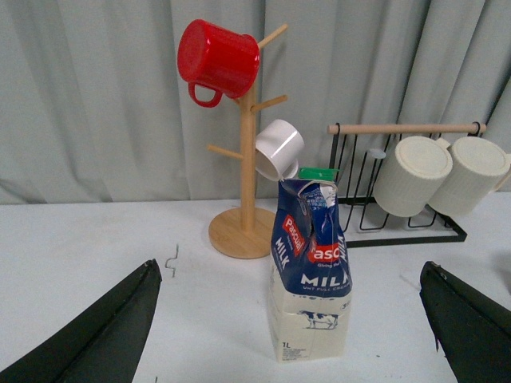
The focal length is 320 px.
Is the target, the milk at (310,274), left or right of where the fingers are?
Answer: Right
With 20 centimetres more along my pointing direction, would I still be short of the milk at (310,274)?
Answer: No
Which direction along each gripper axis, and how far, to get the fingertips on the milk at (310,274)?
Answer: Right by 3.6 centimetres, down by 11.5 centimetres, forward by 11.5 centimetres
